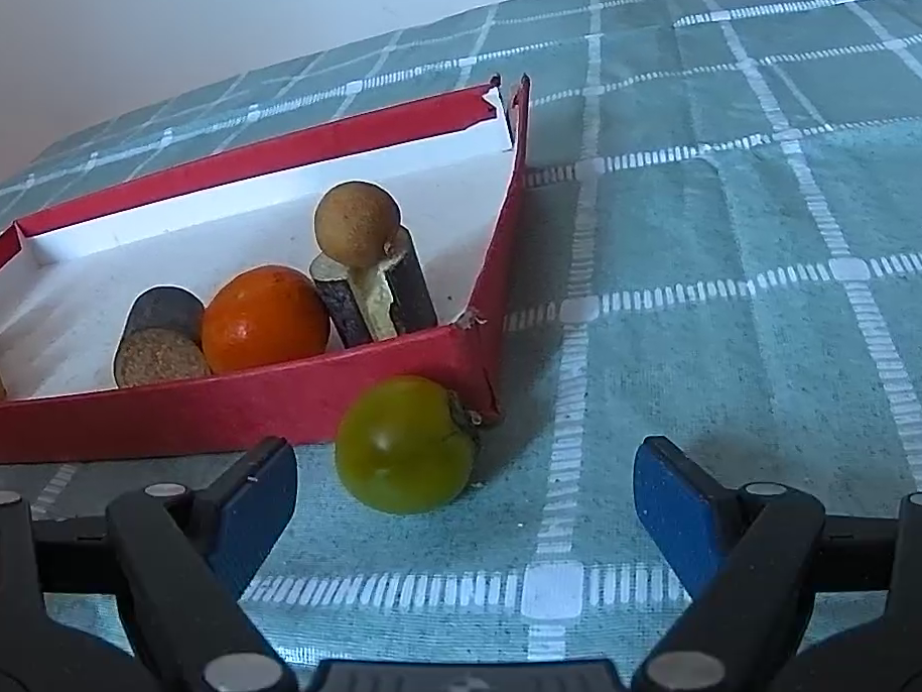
need width of the green tomato near column 403, row 447 33 millimetres.
Any idea how far the red box near column 465, row 146 is from the green tomato near column 403, row 447? 212 millimetres.
Does the red box or the green tomato near column 403, row 447 sit farther from the camera? The red box.
